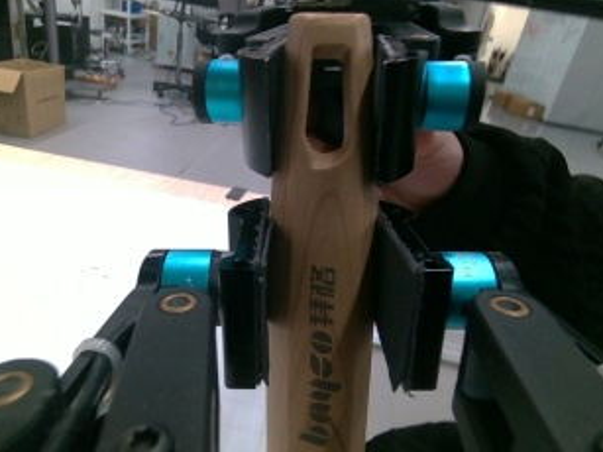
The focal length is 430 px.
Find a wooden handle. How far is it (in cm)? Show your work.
Location: (325, 193)
Edge pixels: (274, 231), (370, 234)
Apparent size = sqrt((370 - 274)^2 + (234 - 231)^2) = 96 px
Actual size: about 1.9 cm
Depth = focal length * actual size / apparent size = 430 * 1.9 / 96 = 8.5 cm
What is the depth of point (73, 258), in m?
0.409
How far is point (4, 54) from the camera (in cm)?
316.0
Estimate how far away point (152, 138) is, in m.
2.701
